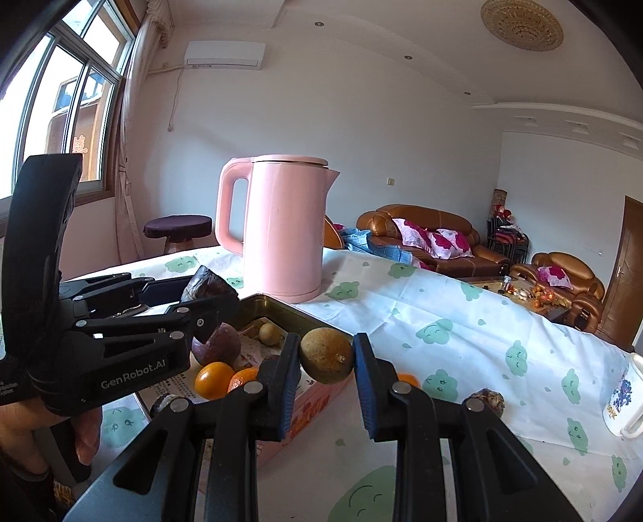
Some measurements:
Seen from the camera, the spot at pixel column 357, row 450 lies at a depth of 0.163 meters.
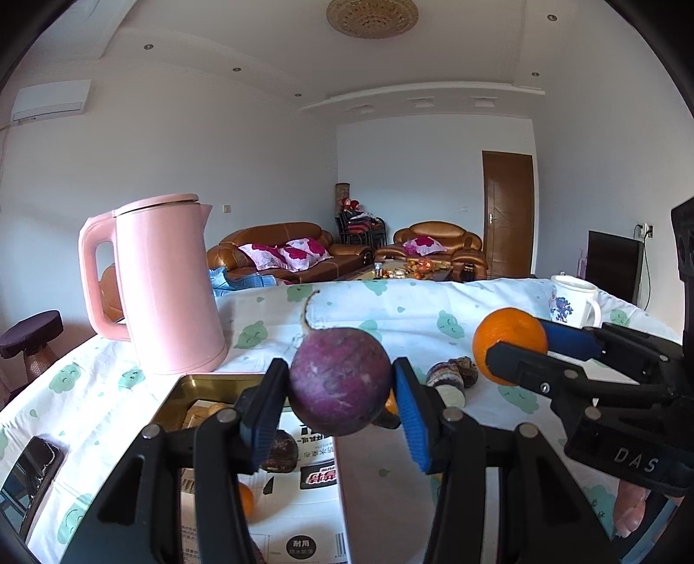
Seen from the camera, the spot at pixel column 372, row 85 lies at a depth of 2.889 meters.
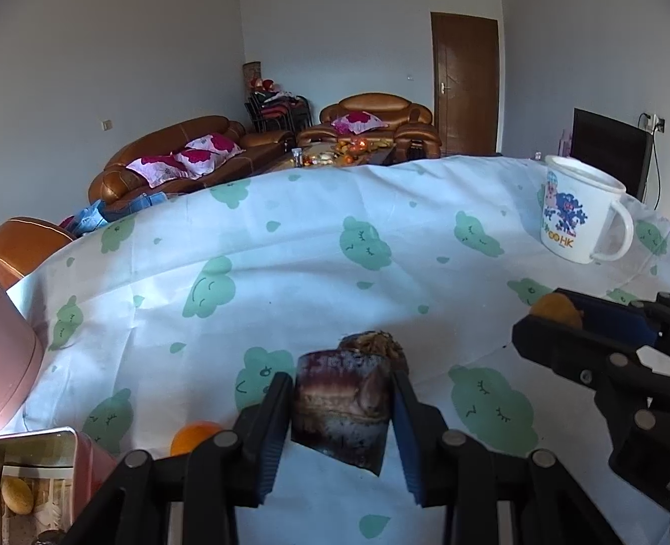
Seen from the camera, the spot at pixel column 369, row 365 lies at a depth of 0.100 meters.
